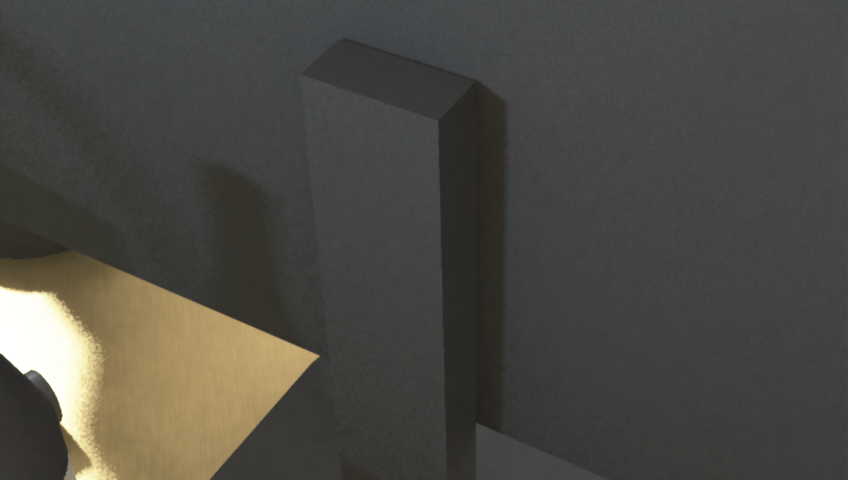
[request] camera to the point at (148, 135) distance pls
1. 591 millimetres
2. 344 millimetres
[reply] 1
[request] Where along the depth axis is the point at (579, 474), counting from the camera?
1. 1457 millimetres
2. 685 millimetres
3. 151 millimetres
4. 322 millimetres
[reply] 2
[request] For this photo, is the point at (39, 378) or the point at (554, 433) closer to the camera?
1. the point at (554, 433)
2. the point at (39, 378)
[reply] 1
